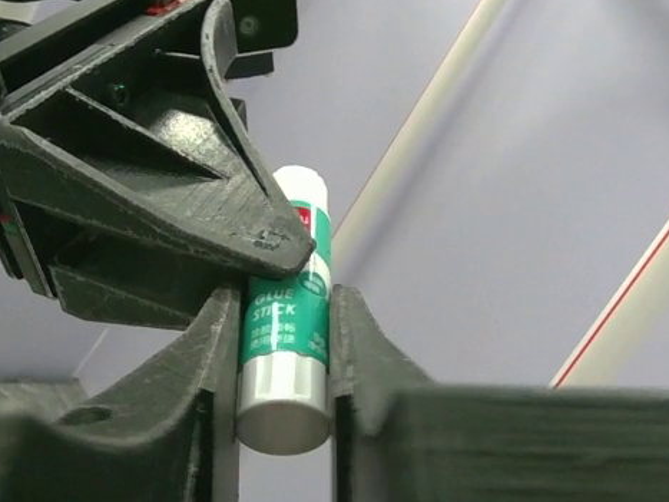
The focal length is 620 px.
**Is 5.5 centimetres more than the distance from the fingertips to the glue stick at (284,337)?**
yes

